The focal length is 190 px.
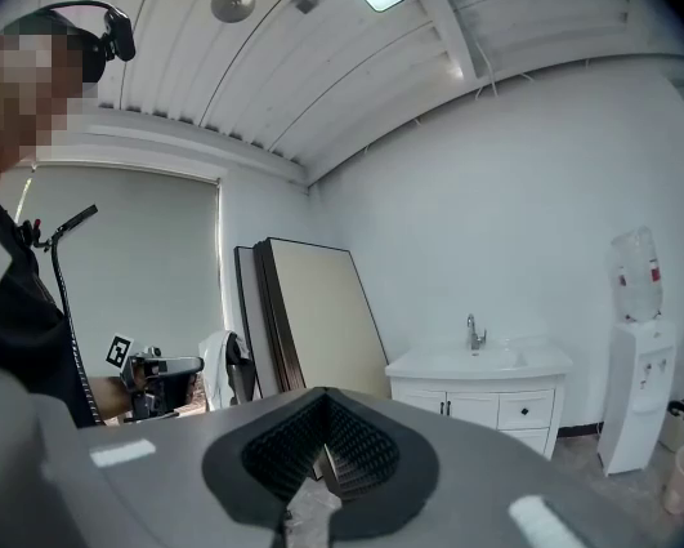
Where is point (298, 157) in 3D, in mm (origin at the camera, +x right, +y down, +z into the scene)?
(-502, -1381, 2117)

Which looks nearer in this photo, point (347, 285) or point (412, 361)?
point (412, 361)

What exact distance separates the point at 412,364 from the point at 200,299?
5.597 feet

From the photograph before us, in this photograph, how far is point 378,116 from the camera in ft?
5.383

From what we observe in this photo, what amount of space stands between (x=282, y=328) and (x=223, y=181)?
1.546m

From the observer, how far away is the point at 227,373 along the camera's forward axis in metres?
0.897

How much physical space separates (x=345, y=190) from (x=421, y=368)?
1889mm

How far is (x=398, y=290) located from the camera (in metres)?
1.686

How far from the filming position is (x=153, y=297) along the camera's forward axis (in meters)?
1.107

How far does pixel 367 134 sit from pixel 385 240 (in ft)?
3.589

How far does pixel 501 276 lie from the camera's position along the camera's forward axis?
46.38 inches

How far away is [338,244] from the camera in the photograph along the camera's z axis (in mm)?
2146

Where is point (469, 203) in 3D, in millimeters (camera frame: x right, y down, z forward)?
(984, -561, 1339)

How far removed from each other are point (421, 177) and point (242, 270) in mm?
1693

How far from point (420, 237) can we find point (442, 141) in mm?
904

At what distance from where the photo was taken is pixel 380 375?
153.6 cm

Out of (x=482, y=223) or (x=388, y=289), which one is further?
(x=388, y=289)

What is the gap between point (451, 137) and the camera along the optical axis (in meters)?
1.407

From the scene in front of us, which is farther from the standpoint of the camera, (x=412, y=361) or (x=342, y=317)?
(x=342, y=317)

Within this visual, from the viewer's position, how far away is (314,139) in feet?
6.216

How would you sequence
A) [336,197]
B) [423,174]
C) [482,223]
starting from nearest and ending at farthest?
[482,223] < [423,174] < [336,197]

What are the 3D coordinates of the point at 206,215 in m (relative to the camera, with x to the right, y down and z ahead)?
(-1.252, -0.566, 1.570)

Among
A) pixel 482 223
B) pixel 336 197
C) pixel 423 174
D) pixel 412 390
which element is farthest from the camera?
pixel 336 197
